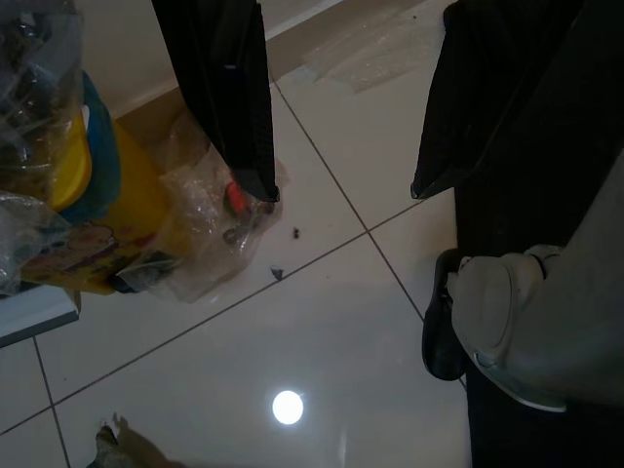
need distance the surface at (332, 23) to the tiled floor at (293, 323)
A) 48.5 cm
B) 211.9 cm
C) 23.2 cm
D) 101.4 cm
A) 48.5 cm

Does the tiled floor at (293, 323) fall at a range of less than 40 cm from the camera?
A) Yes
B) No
B) No

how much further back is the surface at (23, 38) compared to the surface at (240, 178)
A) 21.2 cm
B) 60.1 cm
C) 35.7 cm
A) 21.2 cm

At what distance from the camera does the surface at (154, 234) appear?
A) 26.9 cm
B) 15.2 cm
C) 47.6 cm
C) 47.6 cm

